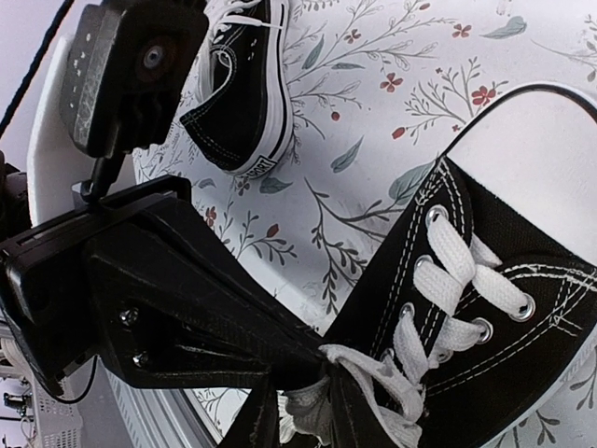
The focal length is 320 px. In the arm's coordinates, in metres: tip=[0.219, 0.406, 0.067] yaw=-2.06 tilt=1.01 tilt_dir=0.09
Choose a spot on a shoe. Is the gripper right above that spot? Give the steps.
Shoe: pixel (239, 125)
Spot straight below the gripper: (304, 385)
Error right in the image: about -0.066 m
Error up in the image: about 0.143 m
Image right, in the arm's axes = (cos(yaw), sin(yaw)) = (cos(-2.06), sin(-2.06)) = (-0.470, -0.883)
Image up, in the arm's axes = (-sin(yaw), cos(yaw)) = (0.883, -0.470)
Move = error right * image right + error up * image up = -0.066 * (-0.470, -0.883) + 0.143 * (0.883, -0.470) = (0.157, -0.009) m
Target = tip + move = (0.219, 0.406) + (0.157, -0.009) = (0.376, 0.397) m
Distance to move = sqrt(0.157^2 + (-0.009)^2) = 0.157 m
Lined up (within 0.02 m)? 0.157 >= 0.02, so no
